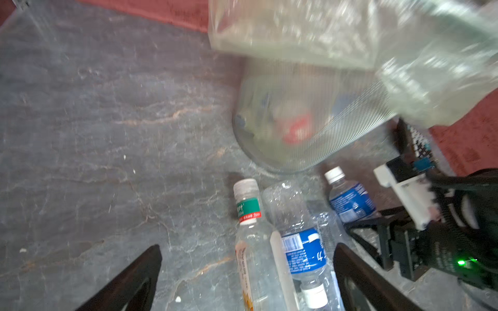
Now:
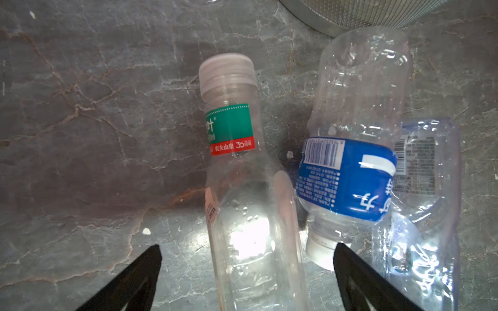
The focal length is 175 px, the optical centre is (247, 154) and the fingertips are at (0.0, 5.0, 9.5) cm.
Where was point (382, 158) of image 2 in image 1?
[315, 233]
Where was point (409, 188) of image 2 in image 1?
[327, 249]
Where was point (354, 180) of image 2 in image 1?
[310, 249]
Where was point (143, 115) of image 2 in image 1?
[183, 219]
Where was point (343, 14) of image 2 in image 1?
[280, 167]
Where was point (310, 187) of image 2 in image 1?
[295, 265]
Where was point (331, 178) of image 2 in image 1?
[302, 254]
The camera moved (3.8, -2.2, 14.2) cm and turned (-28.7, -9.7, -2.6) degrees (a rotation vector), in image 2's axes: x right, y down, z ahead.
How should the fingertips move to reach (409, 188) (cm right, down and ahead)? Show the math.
Match in image 1: (327, 249)
Lens distortion: small
With the camera's turn undone = (327, 249) rotated by (28.7, 9.7, 2.6) degrees = (350, 161)
Parallax in x = 350 − 409 = -59 px
Pixels from centre = 350 − 247 = 103 px
Depth = (focal length × move right − pixels from centre × move ahead) ÷ parallax = (175 × 3.8 − 103 × 14.2) ÷ (-59) = (665 − 1462.6) ÷ (-59) = -797.6 ÷ (-59) = 13.5 cm
Right of the camera ≈ 12.6 cm
Down from the camera ≈ 2.5 cm
From the fingertips = (right, down, depth) − fingertips = (12.6, 2.5, 13.5) − (0.0, 5.0, 9.5) = (12.6, -2.5, 4.0) cm
Would the fingertips close on that exact spot? no
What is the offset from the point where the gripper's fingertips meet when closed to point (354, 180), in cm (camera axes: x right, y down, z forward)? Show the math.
Match in image 1: (310, 249)
Lens distortion: small, but non-square pixels can throw off triangulation
Estimated depth ≈ 11.1 cm
Right of the camera = (x − centre x) × depth ÷ focal length = (354 − 247) × 11.1 ÷ 175 = 6.8 cm
Down from the camera = (y − centre y) × depth ÷ focal length = (180 − 154) × 11.1 ÷ 175 = 1.6 cm
From the fingertips = (right, down, depth) − fingertips = (6.8, 1.6, 11.1) − (0.0, 5.0, 9.5) = (6.8, -3.4, 1.6) cm
Would the fingertips close on that exact spot? no
